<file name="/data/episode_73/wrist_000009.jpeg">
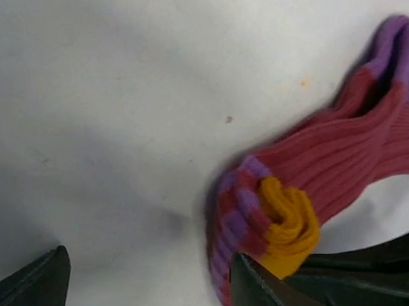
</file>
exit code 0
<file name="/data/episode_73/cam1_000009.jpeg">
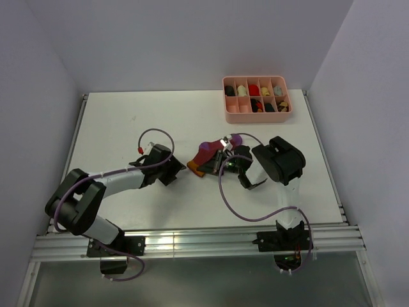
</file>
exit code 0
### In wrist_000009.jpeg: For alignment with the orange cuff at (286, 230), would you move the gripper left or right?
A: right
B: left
A: right

